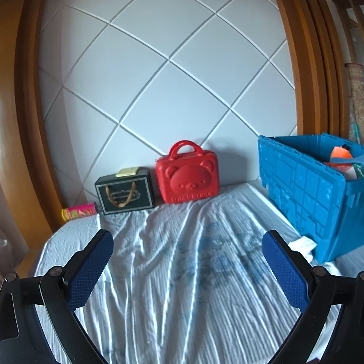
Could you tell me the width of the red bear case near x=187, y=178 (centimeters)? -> 28.9
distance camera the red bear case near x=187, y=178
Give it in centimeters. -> 83.1
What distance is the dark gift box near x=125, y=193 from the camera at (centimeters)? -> 84.7
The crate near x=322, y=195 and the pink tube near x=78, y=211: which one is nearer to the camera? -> crate
